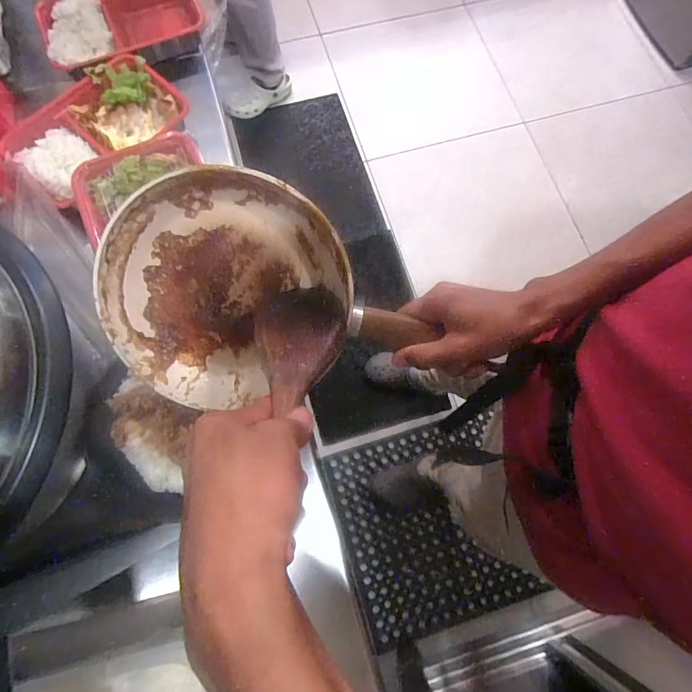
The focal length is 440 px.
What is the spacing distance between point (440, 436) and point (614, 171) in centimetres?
104.3

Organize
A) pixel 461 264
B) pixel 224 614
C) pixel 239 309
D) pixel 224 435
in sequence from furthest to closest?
1. pixel 461 264
2. pixel 239 309
3. pixel 224 435
4. pixel 224 614

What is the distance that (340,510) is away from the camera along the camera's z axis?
1.194m

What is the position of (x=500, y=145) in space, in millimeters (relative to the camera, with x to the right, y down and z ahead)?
(518, -671, 1445)

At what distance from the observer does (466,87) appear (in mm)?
1529

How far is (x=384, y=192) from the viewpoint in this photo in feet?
4.678

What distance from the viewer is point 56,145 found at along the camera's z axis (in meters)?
0.543

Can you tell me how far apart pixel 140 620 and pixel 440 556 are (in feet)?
3.198

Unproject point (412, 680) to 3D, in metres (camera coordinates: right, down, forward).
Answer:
(0.150, 0.760, 1.034)

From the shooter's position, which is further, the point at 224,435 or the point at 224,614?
the point at 224,435

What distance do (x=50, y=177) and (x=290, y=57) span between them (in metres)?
1.285

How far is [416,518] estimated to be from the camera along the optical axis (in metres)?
1.194

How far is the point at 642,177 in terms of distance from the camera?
1.405m

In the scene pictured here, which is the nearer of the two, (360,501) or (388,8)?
(360,501)

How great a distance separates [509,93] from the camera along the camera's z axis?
1.507 m

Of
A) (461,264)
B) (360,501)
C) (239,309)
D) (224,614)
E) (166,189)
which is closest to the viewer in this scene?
(224,614)

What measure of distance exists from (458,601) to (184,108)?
1.221 m

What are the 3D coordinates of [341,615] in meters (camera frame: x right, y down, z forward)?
(-0.012, 0.670, 1.123)

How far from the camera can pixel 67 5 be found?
23.42 inches

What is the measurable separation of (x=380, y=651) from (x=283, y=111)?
1593 mm

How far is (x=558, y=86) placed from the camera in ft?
4.870

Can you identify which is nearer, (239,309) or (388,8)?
(239,309)

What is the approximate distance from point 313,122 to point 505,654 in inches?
61.19
